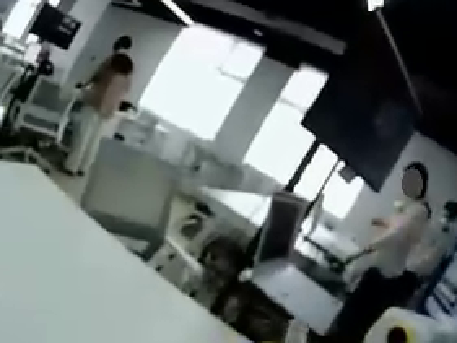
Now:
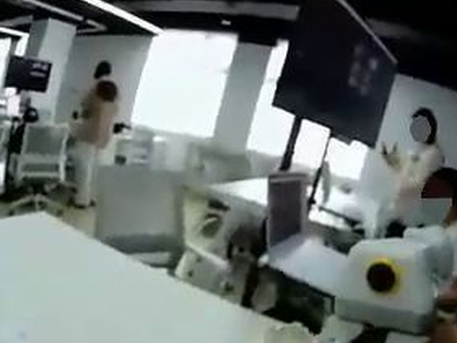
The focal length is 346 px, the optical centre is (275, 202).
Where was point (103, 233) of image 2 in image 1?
[88, 205]
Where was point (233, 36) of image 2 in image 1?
[260, 48]
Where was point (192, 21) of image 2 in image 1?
[226, 23]
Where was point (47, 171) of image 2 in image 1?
[46, 128]
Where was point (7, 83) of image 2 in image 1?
[32, 30]
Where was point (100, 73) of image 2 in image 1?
[119, 46]
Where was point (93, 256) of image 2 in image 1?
[76, 225]
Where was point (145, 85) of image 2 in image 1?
[162, 72]
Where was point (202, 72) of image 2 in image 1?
[221, 75]
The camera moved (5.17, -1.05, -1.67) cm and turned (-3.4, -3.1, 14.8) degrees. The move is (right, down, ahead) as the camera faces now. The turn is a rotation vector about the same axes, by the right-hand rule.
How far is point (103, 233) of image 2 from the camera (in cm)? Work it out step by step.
In image 1: (88, 205)
Lens distortion: too large to triangulate
Depth by eye ≈ 135.6 cm
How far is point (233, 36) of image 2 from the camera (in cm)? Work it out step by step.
In image 1: (260, 48)
Lens distortion: too large to triangulate
Depth by eye ≈ 489.0 cm
